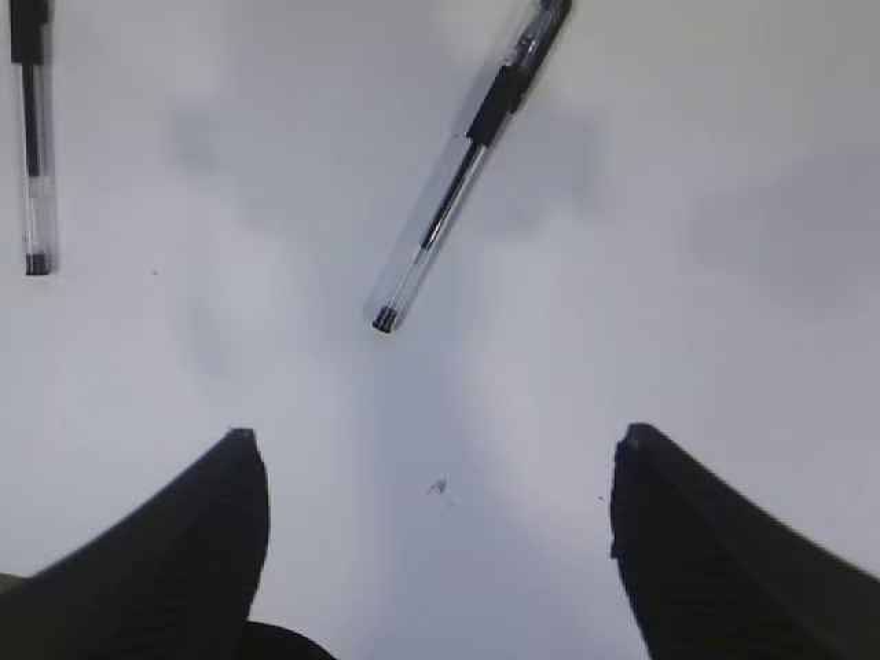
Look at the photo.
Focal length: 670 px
(1) What's the forward offset of the pen located at (517, 72) from the fingertips along the tool axis (metres)? No need to be exact. Just the number.
Solution: 0.17
(2) By how much, and which way, is the pen located at (517, 72) off to the side of the gripper (metres)? No need to be exact. Just the number. Positive means right.
Solution: 0.03
(3) Need the vertical delta between the gripper's pointing axis and the pen located at (517, 72) in tool coordinates. Answer in metres. No need to be exact. Just the number. Positive means up.
Solution: 0.05
